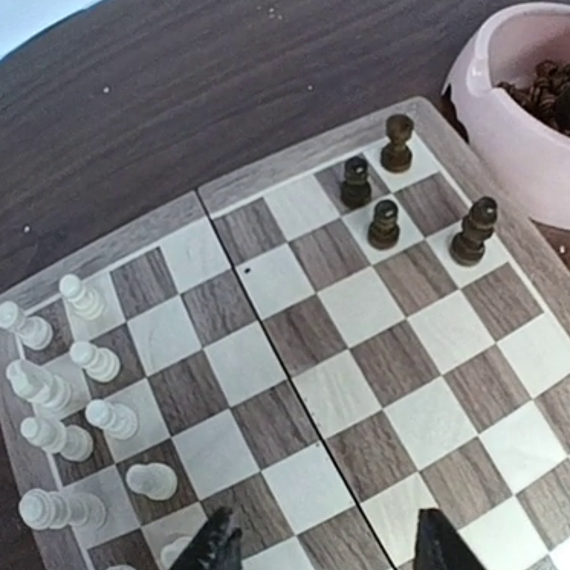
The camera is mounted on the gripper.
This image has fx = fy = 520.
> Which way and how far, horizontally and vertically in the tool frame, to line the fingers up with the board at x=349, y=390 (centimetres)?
right: 0.9 centimetres, down: 5.1 centimetres
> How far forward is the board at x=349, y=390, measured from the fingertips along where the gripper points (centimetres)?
11.1 centimetres
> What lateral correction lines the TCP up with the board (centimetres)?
right: 0.9 centimetres
